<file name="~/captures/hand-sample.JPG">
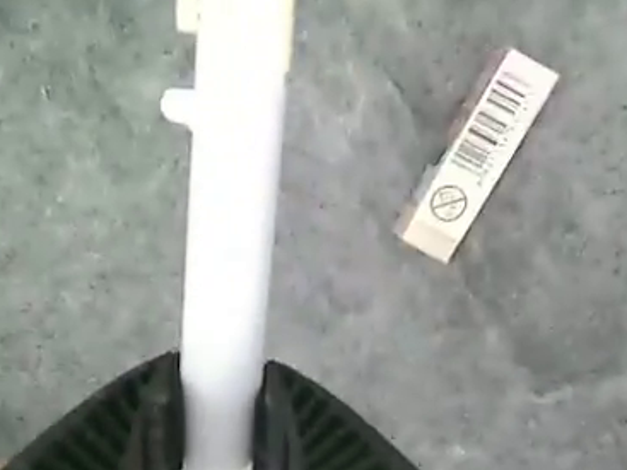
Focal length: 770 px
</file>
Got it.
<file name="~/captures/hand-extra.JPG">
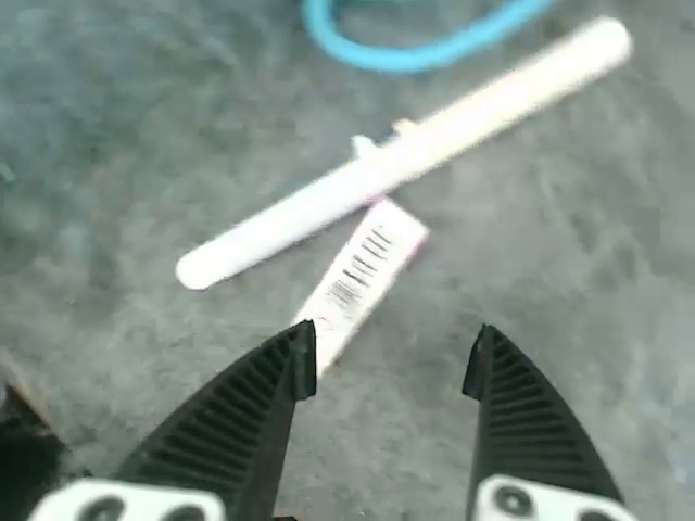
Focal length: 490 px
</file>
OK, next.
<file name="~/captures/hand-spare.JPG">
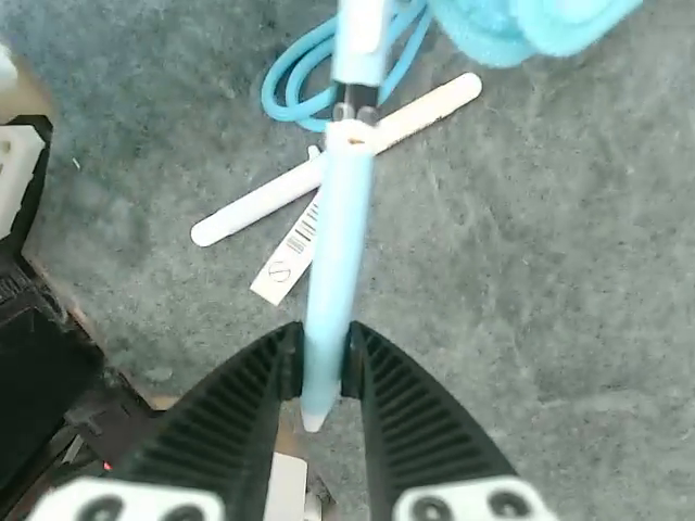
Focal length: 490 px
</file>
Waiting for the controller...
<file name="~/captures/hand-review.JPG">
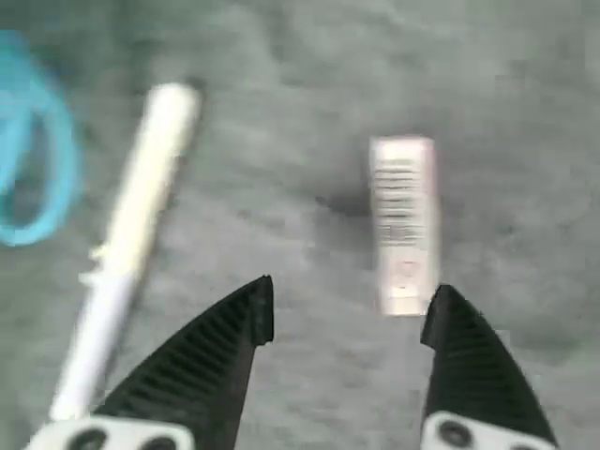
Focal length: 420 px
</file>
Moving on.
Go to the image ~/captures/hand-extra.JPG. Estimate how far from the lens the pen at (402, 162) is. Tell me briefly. Estimated at 13.6 cm.
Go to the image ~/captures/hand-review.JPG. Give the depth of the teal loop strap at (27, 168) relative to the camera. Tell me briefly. Roughly 14.5 cm.
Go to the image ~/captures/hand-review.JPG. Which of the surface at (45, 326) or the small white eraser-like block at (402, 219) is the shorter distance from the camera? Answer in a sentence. The small white eraser-like block at (402, 219) sits closer.
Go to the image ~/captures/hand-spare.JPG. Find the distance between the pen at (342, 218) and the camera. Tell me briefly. Somewhere near 11.0 cm.
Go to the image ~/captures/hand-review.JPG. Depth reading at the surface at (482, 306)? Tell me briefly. Close to 15.6 cm.
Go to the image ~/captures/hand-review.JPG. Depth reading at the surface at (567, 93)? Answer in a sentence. It's roughly 13.4 cm from the lens.
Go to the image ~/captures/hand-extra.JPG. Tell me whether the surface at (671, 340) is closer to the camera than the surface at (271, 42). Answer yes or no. no
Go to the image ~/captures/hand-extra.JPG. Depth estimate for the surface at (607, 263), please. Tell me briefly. 15.6 cm.
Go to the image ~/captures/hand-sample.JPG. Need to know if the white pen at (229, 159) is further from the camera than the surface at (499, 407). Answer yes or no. no
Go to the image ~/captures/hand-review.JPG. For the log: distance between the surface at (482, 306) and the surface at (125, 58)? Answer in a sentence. I'd say 14.9 cm.
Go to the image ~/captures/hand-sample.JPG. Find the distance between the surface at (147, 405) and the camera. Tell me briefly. Depth: 10.9 cm.
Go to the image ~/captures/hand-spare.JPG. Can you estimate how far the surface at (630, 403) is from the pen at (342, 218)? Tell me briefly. Looks like 23.3 cm.
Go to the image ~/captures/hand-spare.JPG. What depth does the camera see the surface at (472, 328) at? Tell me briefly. 24.8 cm, roughly.
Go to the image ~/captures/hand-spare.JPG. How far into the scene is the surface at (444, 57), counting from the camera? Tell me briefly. Around 21.1 cm.
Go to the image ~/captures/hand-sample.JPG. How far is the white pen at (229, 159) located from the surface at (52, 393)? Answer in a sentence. I'd say 15.6 cm.
